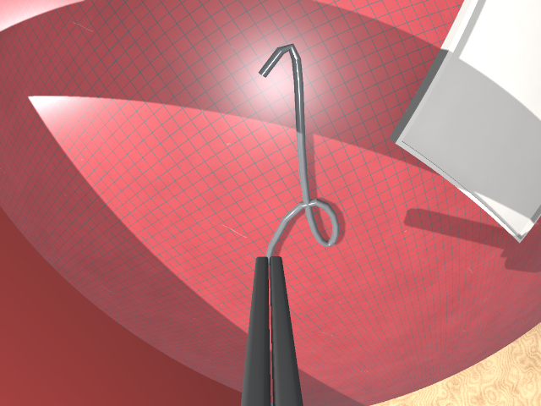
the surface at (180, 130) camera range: 16 centimetres
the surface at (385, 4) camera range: 11 centimetres
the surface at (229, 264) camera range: 22 centimetres
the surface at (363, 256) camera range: 22 centimetres
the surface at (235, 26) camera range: 12 centimetres
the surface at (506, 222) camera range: 19 centimetres
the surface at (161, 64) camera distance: 13 centimetres
